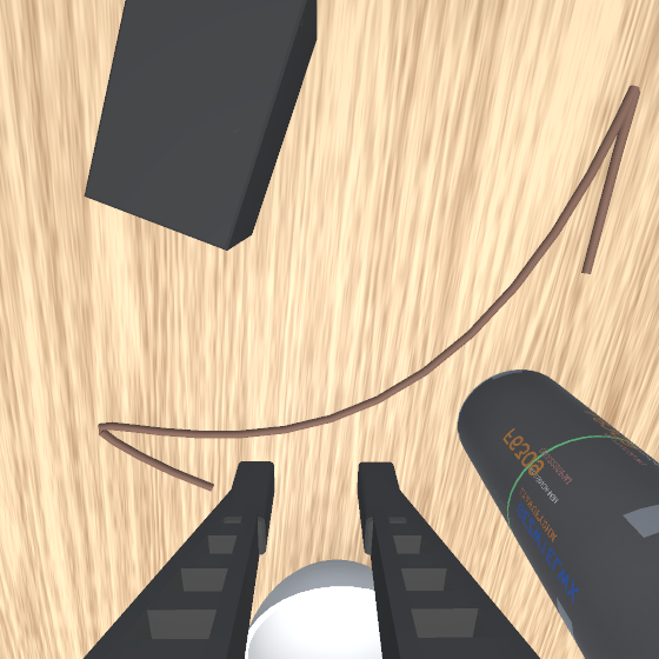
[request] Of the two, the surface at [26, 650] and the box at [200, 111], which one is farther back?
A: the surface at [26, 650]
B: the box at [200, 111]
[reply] A
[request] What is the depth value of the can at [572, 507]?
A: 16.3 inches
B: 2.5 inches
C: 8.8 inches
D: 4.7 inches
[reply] D
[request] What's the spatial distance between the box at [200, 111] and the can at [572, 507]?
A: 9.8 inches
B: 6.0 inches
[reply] B
